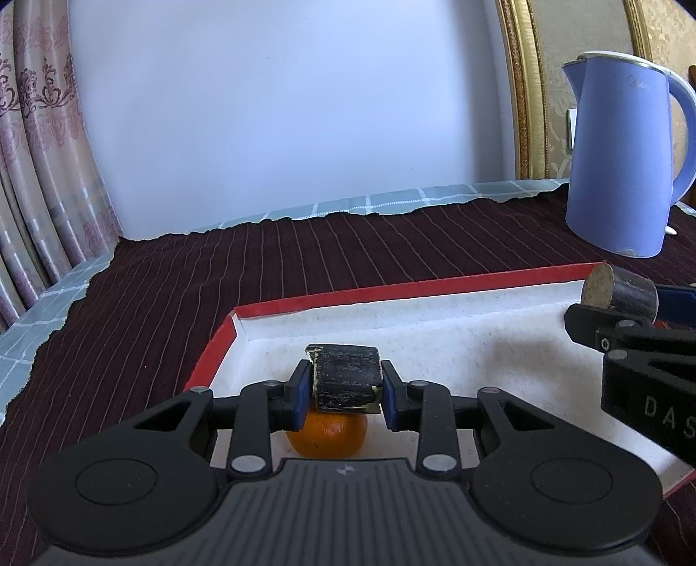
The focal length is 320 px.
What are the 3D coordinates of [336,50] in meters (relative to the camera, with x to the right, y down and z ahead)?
(-0.022, -0.546, 0.600)

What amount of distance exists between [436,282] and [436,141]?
0.590 m

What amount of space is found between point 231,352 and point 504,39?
0.709 metres

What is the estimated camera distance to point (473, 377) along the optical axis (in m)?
0.195

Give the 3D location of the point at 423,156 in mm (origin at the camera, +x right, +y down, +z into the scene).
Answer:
(184, -320, 719)

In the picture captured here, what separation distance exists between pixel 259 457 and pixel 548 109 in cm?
74.4

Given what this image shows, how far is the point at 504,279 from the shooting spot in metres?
0.229

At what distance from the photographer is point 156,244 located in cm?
55.2

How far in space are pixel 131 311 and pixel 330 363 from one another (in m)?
0.342

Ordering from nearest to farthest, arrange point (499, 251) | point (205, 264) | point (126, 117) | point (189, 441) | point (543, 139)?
point (189, 441)
point (499, 251)
point (205, 264)
point (543, 139)
point (126, 117)

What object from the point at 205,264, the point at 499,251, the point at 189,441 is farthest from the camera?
the point at 205,264

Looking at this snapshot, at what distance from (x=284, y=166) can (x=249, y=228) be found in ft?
1.161

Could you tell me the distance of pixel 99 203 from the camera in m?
0.871

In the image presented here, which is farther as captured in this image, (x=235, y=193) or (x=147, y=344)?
(x=235, y=193)

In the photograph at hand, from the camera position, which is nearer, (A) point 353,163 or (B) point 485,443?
(B) point 485,443

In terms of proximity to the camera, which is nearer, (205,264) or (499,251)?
(499,251)

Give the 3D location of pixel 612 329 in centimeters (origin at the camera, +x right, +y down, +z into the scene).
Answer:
(10.7, 1.6, 9.8)

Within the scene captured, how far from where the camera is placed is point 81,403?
0.222 metres

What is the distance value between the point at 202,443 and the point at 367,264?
11.23 inches

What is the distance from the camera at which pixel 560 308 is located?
226 mm

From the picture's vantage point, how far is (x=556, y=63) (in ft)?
1.451

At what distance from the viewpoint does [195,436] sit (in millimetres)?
69

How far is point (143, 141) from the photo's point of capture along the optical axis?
2.507ft
